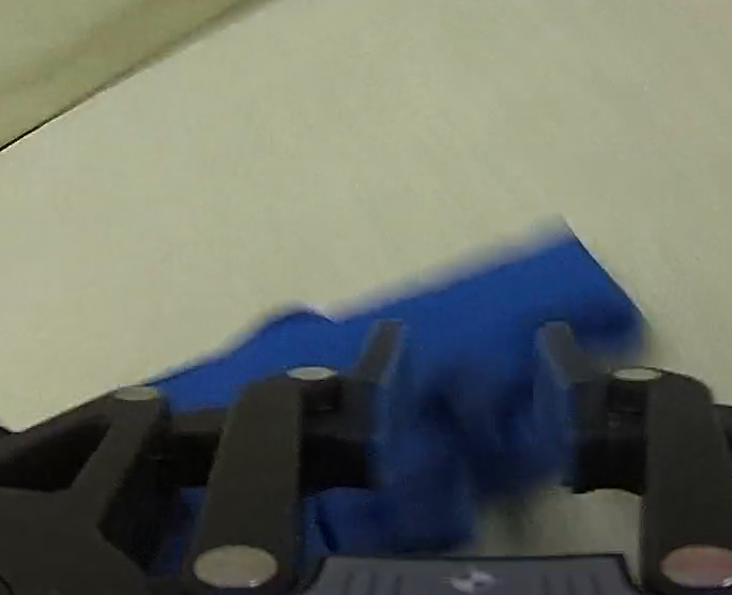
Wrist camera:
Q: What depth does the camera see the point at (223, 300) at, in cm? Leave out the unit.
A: 32.7
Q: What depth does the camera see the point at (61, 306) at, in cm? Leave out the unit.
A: 38.0
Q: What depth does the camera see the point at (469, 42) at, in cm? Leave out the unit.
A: 38.7
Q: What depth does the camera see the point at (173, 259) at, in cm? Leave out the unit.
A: 36.1
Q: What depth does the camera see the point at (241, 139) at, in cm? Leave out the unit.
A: 40.7
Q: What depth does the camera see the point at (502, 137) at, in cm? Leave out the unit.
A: 32.6
